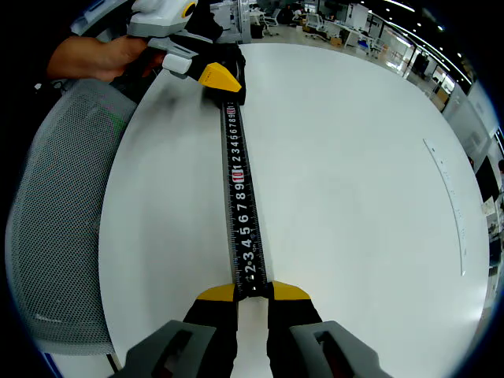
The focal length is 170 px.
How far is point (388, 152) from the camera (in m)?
0.166
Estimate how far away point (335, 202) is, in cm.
14.5
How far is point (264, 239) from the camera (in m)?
0.137
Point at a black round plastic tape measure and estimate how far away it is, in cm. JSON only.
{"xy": [246, 243], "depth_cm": 11.6}
